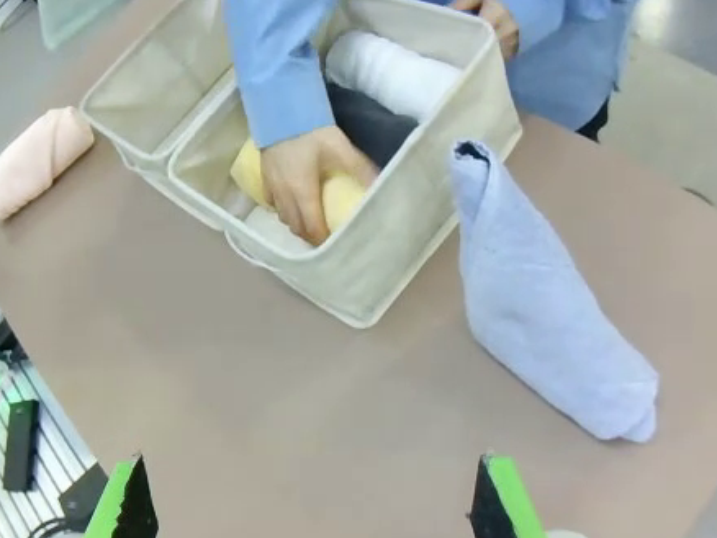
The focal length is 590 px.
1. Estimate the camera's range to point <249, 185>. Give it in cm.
Roughly 63.1 centimetres.
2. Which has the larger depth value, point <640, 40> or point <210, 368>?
It would be point <640, 40>.
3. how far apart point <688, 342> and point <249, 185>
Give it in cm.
Close to 46.4 centimetres.
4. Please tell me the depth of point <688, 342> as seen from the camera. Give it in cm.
Depth: 46.2 centimetres.
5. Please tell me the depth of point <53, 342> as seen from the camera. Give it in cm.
Around 69.4 centimetres.
